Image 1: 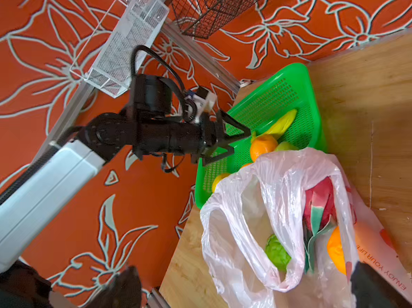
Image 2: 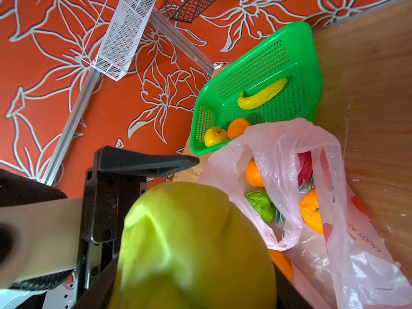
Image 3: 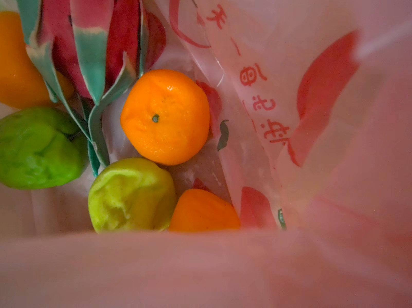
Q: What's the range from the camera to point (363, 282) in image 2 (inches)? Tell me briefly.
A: Depth: 8 inches.
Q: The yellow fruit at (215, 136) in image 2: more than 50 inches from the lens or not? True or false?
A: false
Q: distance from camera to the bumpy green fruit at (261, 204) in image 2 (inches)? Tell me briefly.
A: Approximately 15 inches.
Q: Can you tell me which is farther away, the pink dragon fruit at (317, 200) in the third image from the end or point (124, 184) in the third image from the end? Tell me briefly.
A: point (124, 184) in the third image from the end
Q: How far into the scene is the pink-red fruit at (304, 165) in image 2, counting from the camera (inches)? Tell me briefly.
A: About 13 inches.
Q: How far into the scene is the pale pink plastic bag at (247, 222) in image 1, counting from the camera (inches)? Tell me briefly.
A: Approximately 11 inches.
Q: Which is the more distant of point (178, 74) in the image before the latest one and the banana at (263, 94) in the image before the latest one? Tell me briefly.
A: Farther: point (178, 74) in the image before the latest one
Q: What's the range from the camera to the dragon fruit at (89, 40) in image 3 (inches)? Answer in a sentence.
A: The dragon fruit at (89, 40) in image 3 sits about 4 inches away.
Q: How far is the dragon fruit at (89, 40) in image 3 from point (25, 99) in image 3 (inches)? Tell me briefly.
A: approx 3 inches
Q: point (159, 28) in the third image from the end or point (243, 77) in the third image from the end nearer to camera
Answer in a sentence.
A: The nearer one is point (159, 28) in the third image from the end.
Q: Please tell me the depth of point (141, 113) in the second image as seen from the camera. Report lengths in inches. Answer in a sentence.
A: The camera is 27 inches from point (141, 113) in the second image.
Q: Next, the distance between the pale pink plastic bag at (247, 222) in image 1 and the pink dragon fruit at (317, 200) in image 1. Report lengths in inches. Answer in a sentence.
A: It's about 6 inches.
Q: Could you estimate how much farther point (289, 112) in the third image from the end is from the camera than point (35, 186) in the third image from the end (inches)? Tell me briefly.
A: About 8 inches.
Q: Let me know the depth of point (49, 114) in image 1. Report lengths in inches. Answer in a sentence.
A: The depth is 27 inches.
